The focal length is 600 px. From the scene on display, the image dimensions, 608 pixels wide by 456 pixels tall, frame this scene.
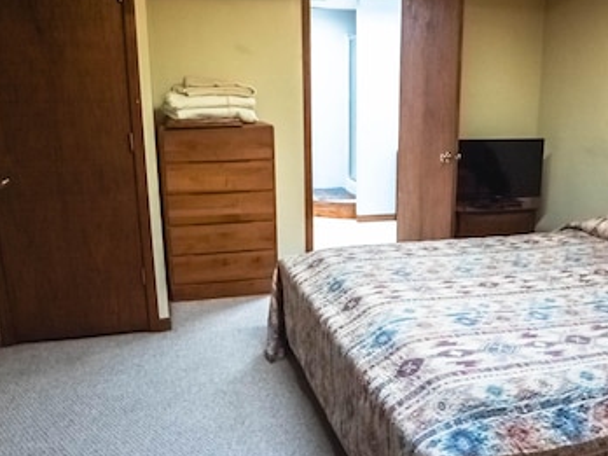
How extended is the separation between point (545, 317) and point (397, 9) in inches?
182

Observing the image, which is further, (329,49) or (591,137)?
(329,49)

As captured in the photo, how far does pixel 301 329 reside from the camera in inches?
104

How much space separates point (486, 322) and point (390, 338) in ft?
1.17

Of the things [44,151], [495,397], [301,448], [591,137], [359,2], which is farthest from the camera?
[359,2]

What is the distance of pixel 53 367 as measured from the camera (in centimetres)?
308

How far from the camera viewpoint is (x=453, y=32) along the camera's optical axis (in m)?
3.79

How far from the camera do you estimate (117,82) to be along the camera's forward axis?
3.21 m

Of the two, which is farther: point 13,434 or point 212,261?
point 212,261

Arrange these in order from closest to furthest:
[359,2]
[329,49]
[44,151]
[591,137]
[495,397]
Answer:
[495,397] → [44,151] → [591,137] → [359,2] → [329,49]

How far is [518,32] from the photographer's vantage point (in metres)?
4.35

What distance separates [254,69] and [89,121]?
1272 millimetres

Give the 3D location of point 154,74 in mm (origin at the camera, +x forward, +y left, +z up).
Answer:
(4005, 952, 989)

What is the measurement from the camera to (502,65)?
438 cm

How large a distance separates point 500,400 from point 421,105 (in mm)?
3044

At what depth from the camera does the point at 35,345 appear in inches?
133

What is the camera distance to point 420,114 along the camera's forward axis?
4.24 m

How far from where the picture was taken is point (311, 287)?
8.46 ft

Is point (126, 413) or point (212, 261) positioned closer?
point (126, 413)

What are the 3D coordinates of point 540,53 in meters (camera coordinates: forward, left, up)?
(4.41, -1.79, 1.31)

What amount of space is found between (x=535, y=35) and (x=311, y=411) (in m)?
3.34

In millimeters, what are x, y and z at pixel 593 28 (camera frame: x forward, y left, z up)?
(3822, -1903, 1308)

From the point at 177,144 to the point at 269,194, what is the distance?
25.3 inches
